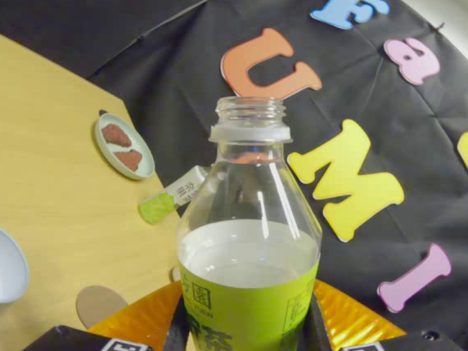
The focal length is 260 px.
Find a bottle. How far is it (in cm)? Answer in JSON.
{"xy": [249, 227], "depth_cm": 10.0}
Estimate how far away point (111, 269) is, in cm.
37.9
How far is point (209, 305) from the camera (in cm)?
10.0
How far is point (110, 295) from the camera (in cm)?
32.8
